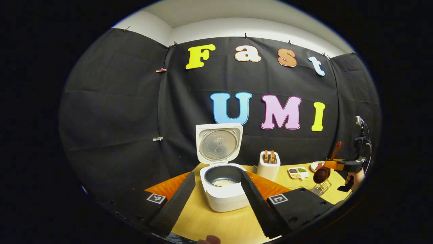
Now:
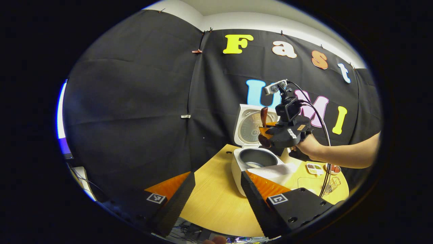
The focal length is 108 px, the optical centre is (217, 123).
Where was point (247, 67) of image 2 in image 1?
[209, 81]
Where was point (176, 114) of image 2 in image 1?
[148, 137]
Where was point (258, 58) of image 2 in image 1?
[220, 69]
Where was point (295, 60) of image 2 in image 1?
[259, 63]
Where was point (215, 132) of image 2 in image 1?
[190, 151]
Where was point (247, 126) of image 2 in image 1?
[209, 145]
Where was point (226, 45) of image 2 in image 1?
[188, 59]
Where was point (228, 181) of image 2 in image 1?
[201, 197]
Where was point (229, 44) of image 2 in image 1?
[192, 58]
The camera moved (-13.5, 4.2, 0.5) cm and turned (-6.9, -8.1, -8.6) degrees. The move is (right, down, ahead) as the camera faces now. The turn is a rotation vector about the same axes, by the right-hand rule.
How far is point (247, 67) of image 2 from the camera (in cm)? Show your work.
Match in image 1: (209, 81)
Lens distortion: too large to triangulate
Estimated depth ≈ 79.4 cm
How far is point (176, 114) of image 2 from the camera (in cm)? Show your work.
Match in image 1: (148, 137)
Lens distortion: too large to triangulate
Estimated depth ≈ 86.2 cm
